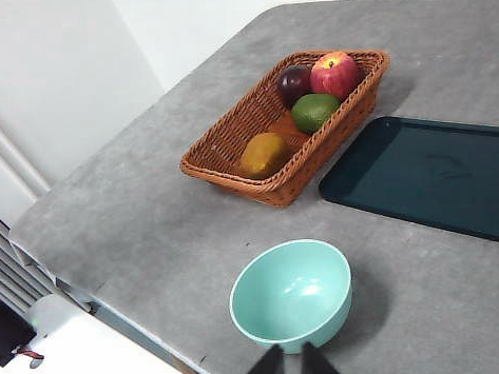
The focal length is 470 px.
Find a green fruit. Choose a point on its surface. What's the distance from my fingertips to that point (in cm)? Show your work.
Where the fingertips would meet: at (293, 359), depth ≈ 12.3 cm
Green fruit: at (314, 112), depth ≈ 63.6 cm
Ahead = object depth − fingertip depth = 63.6 − 12.3 = 51.3 cm
Right of the fingertips ≈ 3.2 cm
Down from the fingertips ≈ -20.8 cm
Straight-line distance = √(ahead² + right² + down²) = √(51.3² + 3.2² + (-20.8)²) = 55.4 cm
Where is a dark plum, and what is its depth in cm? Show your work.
Position in the image: (293, 85)
Opposite edges: (279, 92), (309, 77)
Size in the image = √((309 − 279)² + (92 − 77)²) = 34 px
True size ≈ 5.1 cm
Depth = focal length × true size ÷ size in the image = 470 × 5.1 ÷ 34 = 70.5 cm
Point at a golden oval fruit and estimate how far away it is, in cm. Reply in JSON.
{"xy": [263, 155], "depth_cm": 61.0}
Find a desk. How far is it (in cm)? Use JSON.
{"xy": [472, 310], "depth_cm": 42.7}
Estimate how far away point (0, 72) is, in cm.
133.9
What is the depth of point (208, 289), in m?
0.561
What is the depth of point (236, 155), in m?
0.706
